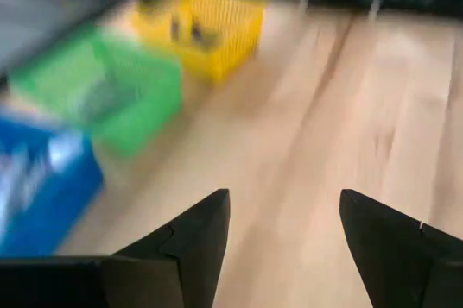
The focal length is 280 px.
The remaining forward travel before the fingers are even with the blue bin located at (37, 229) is 0.079 meters.
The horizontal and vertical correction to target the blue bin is 0.178 meters left and 0.068 meters down.
